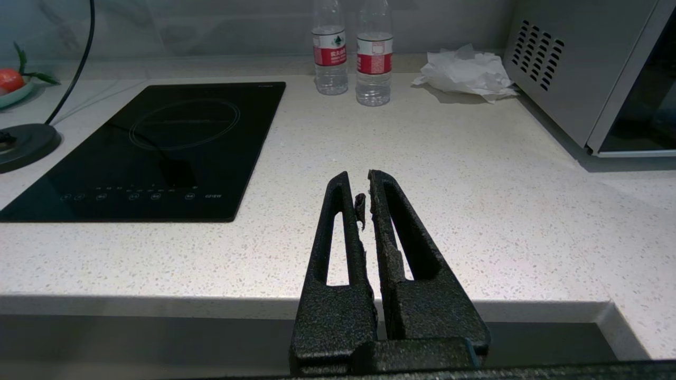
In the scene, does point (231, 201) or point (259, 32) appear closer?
point (231, 201)

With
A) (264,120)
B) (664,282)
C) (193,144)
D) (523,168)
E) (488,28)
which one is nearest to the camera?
(664,282)

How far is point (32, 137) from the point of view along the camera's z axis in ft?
1.737

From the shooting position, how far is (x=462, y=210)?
1.283 ft

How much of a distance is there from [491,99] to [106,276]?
62.9 centimetres

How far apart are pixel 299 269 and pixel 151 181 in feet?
0.836

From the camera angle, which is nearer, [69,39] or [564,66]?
[564,66]

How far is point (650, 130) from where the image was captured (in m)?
0.410

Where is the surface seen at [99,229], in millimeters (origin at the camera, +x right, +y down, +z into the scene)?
(-274, 43, 384)

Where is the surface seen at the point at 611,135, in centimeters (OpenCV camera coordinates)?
(33.9, -7.0, 41.2)

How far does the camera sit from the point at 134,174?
46.0 cm

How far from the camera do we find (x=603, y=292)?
0.306 meters

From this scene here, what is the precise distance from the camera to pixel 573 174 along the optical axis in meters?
0.441

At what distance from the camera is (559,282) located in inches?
12.37

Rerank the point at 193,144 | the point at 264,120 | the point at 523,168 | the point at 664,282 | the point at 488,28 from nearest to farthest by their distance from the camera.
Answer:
the point at 664,282
the point at 523,168
the point at 193,144
the point at 264,120
the point at 488,28

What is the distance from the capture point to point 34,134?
1.766 ft

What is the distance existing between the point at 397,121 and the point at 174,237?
0.378 metres

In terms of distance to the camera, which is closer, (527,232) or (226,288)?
(226,288)

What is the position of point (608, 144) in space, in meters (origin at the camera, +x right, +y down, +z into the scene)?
(0.340, -0.059, 0.418)

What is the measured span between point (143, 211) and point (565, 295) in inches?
17.89

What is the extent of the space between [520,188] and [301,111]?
1.227 ft

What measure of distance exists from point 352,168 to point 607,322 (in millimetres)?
314

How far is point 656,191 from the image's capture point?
411 mm
